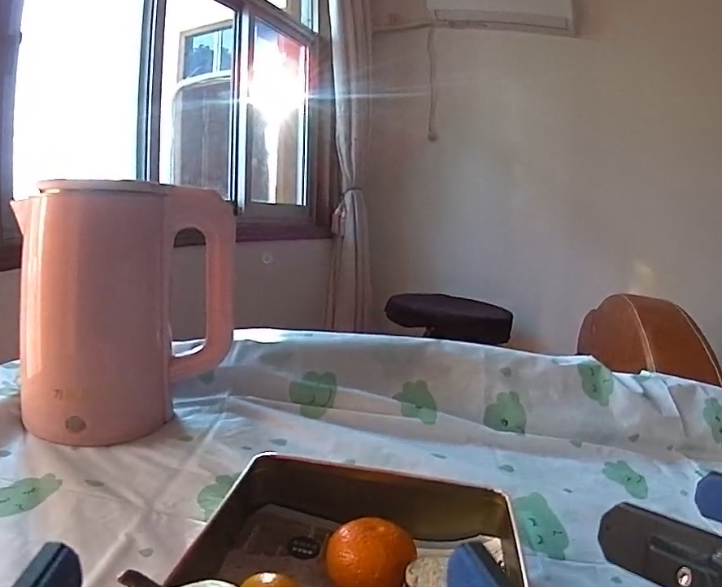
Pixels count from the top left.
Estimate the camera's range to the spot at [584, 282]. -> 2.43 m.
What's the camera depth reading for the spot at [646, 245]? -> 2.30 m.
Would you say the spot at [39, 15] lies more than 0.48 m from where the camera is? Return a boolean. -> True
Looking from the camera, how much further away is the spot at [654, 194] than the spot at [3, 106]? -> 1.40 m.
